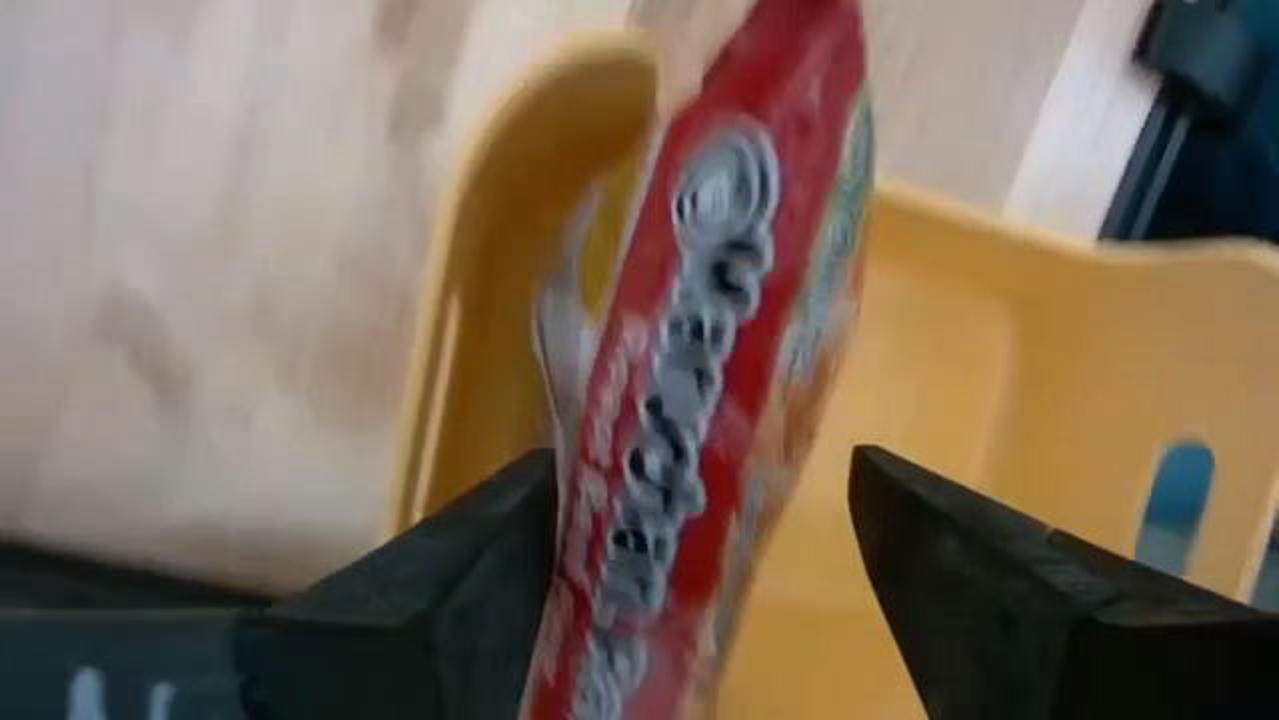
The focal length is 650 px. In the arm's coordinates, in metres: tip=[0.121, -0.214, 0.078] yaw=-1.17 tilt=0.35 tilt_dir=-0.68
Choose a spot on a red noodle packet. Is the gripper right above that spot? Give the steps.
Red noodle packet: pixel (698, 379)
Where the gripper would land: (704, 479)
Offset right in the picture ≈ -0.012 m
Offset up in the picture ≈ 0.023 m
Picture right, in the arm's axes = (cos(yaw), sin(yaw)) = (cos(-1.17), sin(-1.17)) = (0.390, -0.921)
Picture up, in the arm's axes = (-sin(yaw), cos(yaw)) = (0.921, 0.390)
Move = offset right × picture right + offset up × picture up = -0.012 × (0.390, -0.921) + 0.023 × (0.921, 0.390) = (0.017, 0.020) m
Goal = tip + move = (0.121, -0.214) + (0.017, 0.020) = (0.138, -0.194) m
Distance to move = √(0.017² + 0.020²) = 0.026 m
Lined up (within 0.02 m)? 0.026 ≥ 0.02, so no
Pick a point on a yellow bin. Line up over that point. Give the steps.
Yellow bin: pixel (1040, 341)
Where the gripper would land: (704, 479)
Offset right in the picture ≈ 0.140 m
Offset up in the picture ≈ 0.008 m
Picture right, in the arm's axes = (cos(yaw), sin(yaw)) = (cos(-1.17), sin(-1.17)) = (0.390, -0.921)
Picture up, in the arm's axes = (-sin(yaw), cos(yaw)) = (0.921, 0.390)
Move = offset right × picture right + offset up × picture up = 0.140 × (0.390, -0.921) + 0.008 × (0.921, 0.390) = (0.062, -0.126) m
Goal = tip + move = (0.121, -0.214) + (0.062, -0.126) = (0.183, -0.340) m
Distance to move = √(0.062² + (-0.126)²) = 0.140 m
Lined up before the move (within 0.02 m)? 0.140 ≥ 0.02, so no
